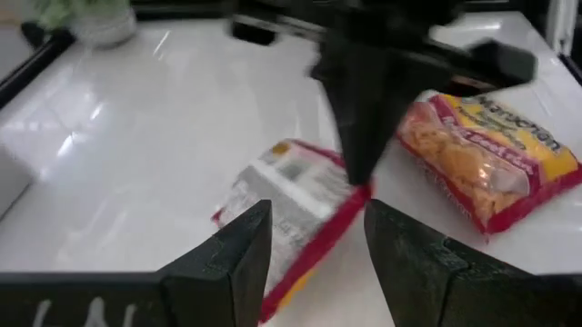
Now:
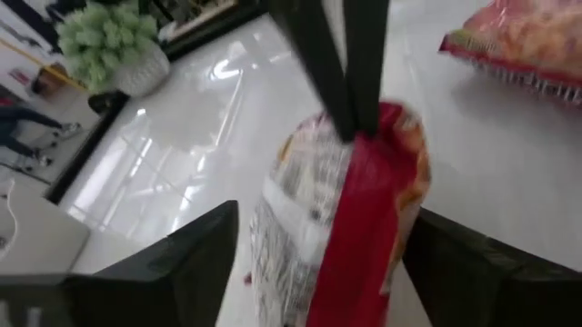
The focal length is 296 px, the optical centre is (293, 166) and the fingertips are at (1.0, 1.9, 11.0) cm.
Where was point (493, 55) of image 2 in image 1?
[405, 141]
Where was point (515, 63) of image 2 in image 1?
[414, 150]
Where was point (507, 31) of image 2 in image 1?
[415, 132]
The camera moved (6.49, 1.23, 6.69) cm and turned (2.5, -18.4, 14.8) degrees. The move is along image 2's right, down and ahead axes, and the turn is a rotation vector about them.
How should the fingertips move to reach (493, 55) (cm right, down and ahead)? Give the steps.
Same point in image 1: (405, 141)
Lens distortion: small
Corrected for the turn = (405, 141) rotated by (-2.5, 18.4, -14.8) degrees = (520, 103)
Disparity in y = 103 - 55 = 48 px
Pixels from centre = 103 - 166 = -63 px
Depth = (focal length · move down - pixels from centre · move ahead) / disparity = (296 · 1.23 - (-63) · 6.69) / 48 = (364.08 - (-421.47)) / 48 = 785.55 / 48 = 16.4 cm
Right of the camera ≈ 11.3 cm
Down from the camera ≈ -6.2 cm
From the fingertips = (right, down, depth) - fingertips = (11.3, -6.2, 16.4) - (1.0, 1.9, 11.0) = (10.3, -8.1, 5.4) cm
Is that point where the fingertips would close? no
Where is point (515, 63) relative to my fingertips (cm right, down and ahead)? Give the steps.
Same point in image 1: (414, 150)
Lens distortion: small
Corrected for the turn = (414, 150) rotated by (-2.5, 18.4, -14.8) degrees = (536, 110)
Disparity in y = 110 - 63 = 47 px
Pixels from centre = 110 - 166 = -56 px
Depth = (focal length · move down - pixels from centre · move ahead) / disparity = (296 · 1.23 - (-56) · 6.69) / 47 = (364.08 - (-374.64)) / 47 = 738.72 / 47 = 15.7 cm
Right of the camera ≈ 12.0 cm
Down from the camera ≈ -5.6 cm
From the fingertips = (right, down, depth) - fingertips = (12.0, -5.6, 15.7) - (1.0, 1.9, 11.0) = (11.0, -7.5, 4.7) cm
Is that point where the fingertips would close? no
